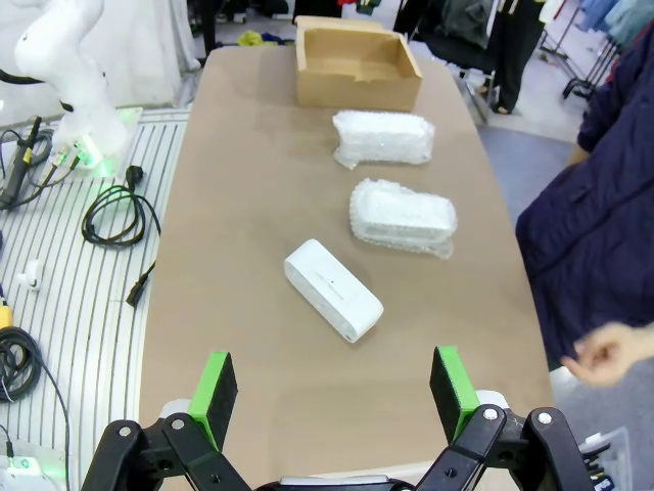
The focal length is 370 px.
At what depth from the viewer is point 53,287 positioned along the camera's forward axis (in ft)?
1.99

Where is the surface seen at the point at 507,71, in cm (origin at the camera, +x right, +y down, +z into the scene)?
(116.3, -117.7, 201.4)

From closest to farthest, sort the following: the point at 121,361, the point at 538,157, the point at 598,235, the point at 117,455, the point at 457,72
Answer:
the point at 117,455 → the point at 598,235 → the point at 121,361 → the point at 538,157 → the point at 457,72

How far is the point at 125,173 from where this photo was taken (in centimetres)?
71.4

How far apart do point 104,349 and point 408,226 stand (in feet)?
1.82

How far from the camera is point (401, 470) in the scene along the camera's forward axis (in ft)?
1.20

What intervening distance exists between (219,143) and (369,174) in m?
0.28

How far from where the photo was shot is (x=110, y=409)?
52.2cm

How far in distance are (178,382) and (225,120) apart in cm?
48.4

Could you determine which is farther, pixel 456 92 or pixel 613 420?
pixel 613 420

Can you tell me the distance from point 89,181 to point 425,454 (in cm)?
85.6

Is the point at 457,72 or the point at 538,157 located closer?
the point at 538,157

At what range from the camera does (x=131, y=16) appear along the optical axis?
1.33 m

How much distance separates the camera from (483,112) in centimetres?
223.5

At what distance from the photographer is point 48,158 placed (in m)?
0.74

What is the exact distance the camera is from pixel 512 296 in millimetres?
552

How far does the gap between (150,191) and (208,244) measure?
0.30 meters

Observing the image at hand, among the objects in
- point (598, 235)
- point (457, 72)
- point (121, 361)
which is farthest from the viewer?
point (457, 72)

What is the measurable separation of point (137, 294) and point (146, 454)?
60.4 cm

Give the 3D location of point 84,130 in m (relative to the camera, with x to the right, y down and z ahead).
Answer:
(-0.537, -0.272, 0.671)

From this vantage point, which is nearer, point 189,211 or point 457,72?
point 189,211

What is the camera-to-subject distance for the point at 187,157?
622mm

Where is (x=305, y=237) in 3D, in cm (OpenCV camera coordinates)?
(-3.4, -2.4, 56.4)
